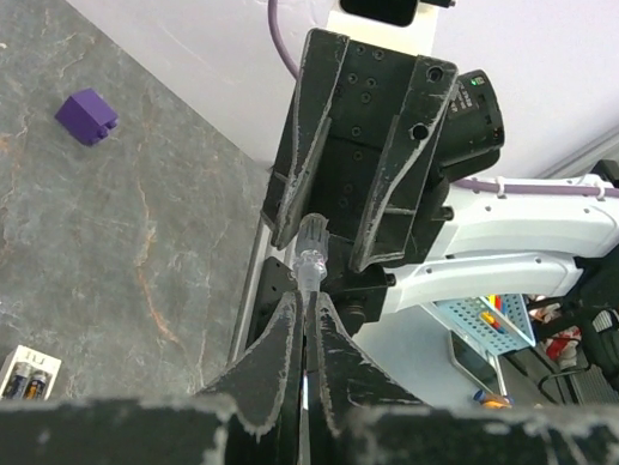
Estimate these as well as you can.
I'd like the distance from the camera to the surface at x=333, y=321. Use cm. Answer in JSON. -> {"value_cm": 11.6}
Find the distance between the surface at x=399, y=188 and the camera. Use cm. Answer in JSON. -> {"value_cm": 26.0}
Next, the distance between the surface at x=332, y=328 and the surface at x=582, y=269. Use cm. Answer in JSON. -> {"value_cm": 45.3}
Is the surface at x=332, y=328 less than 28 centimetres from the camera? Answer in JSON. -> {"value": true}
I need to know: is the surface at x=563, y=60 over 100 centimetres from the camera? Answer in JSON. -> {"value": false}
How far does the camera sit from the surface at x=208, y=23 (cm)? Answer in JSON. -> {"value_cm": 65.1}
